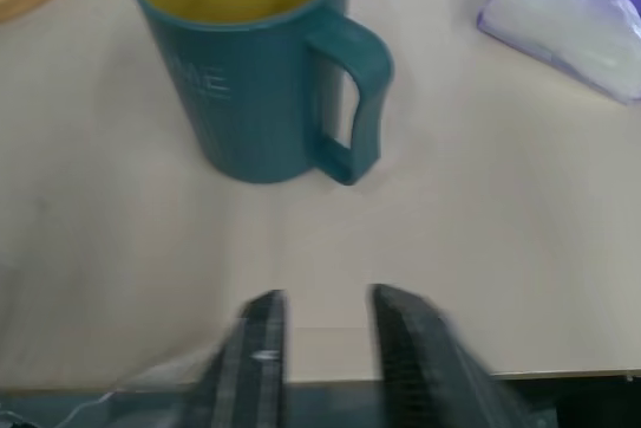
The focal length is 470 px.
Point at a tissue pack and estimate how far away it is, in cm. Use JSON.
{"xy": [592, 21], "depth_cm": 22.1}
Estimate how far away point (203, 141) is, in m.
0.216
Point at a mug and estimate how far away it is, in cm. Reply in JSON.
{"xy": [256, 51], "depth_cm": 15.5}
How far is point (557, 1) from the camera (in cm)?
22.5
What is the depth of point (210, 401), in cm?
6.6
